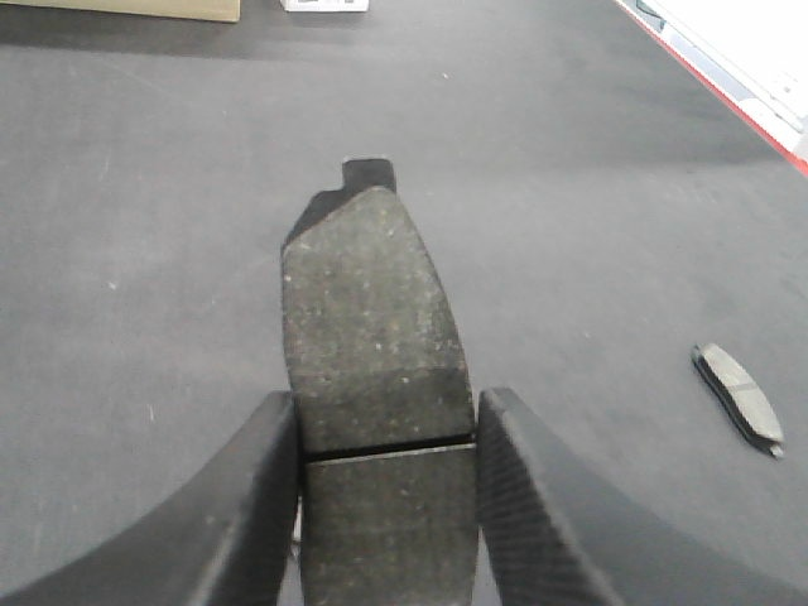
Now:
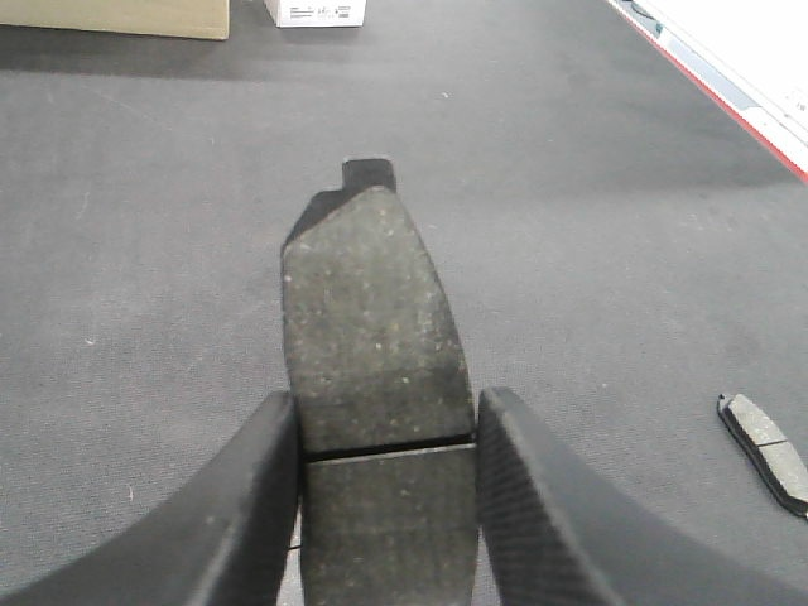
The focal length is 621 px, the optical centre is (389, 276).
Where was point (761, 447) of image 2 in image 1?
[731, 390]
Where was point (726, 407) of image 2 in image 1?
[700, 355]
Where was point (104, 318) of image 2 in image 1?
[125, 266]
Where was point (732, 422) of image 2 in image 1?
[705, 368]
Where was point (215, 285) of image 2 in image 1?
[227, 240]
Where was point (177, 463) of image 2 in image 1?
[193, 389]
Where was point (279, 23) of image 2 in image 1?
[287, 7]
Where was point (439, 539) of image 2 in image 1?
moved
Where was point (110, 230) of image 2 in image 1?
[130, 190]
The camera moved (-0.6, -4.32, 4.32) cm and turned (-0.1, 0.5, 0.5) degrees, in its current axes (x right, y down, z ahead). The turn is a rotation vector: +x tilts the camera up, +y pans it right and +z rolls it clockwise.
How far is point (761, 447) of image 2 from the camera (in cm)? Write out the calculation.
Same point in image 1: (731, 390)
Lens distortion: small
With the camera's turn undone = (731, 390) rotated by (0.1, -0.5, -0.5) degrees = (725, 385)
Disparity in y = 385 - 447 = -62 px
Pixels from centre = 385 - 276 = 109 px
Depth = (focal length * move down - pixels from centre * move ahead) / disparity = (621 * (-4.32) - 109 * 4.32) / (-62) = (-2682.72 - 470.88) / (-62) = -3153.6 / (-62) = 50.9 cm
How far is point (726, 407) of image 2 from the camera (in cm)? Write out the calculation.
Same point in image 1: (700, 355)
Lens distortion: small
With the camera's turn undone = (700, 355) rotated by (0.1, -0.5, -0.5) degrees = (694, 351)
Disparity in y = 351 - 407 = -56 px
Pixels from centre = 351 - 276 = 75 px
Depth = (focal length * move down - pixels from centre * move ahead) / disparity = (621 * (-4.32) - 75 * 4.32) / (-56) = (-2682.72 - 324) / (-56) = -3006.72 / (-56) = 53.7 cm
